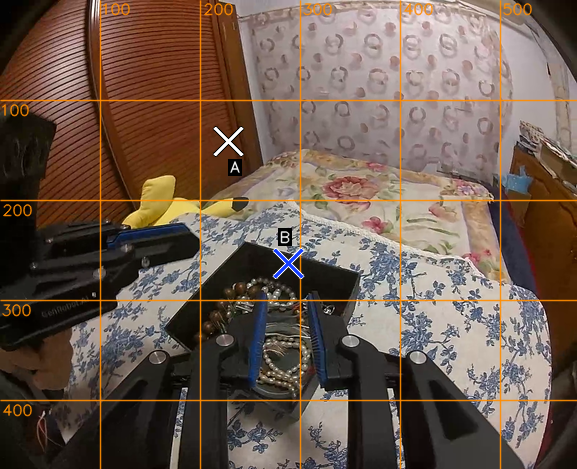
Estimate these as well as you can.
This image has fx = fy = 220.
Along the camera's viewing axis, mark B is 22.1 centimeters out.
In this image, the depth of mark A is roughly 112.7 centimeters.
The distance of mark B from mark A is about 113.4 centimeters.
